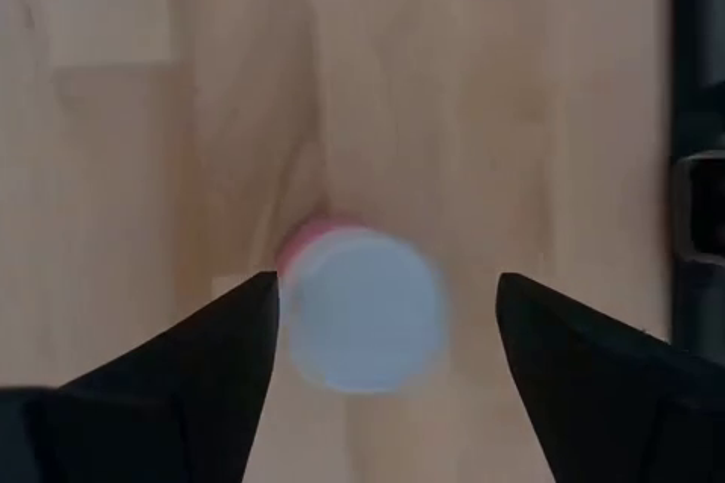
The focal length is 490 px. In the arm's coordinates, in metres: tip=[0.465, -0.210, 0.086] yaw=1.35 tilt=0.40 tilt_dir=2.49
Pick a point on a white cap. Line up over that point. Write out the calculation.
White cap: at (365, 314)
Spot straight below the gripper: (393, 297)
Error right in the image ≈ -0.006 m
Error up in the image ≈ -0.003 m
Image right, in the arm's axes = (cos(yaw), sin(yaw)) = (cos(1.35), sin(1.35)) = (0.219, 0.976)
Image up, in the arm's axes = (-sin(yaw), cos(yaw)) = (-0.976, 0.219)
Move = error right × image right + error up × image up = -0.006 × (0.219, 0.976) + (-0.003) × (-0.976, 0.219) = (0.002, -0.007) m
Goal = tip + move = (0.465, -0.210) + (0.002, -0.007) = (0.467, -0.217) m
Length of the move = √(0.002² + (-0.007)²) = 0.007 m
Lined up already (within 0.02 m)? 0.007 < 0.02, so yes
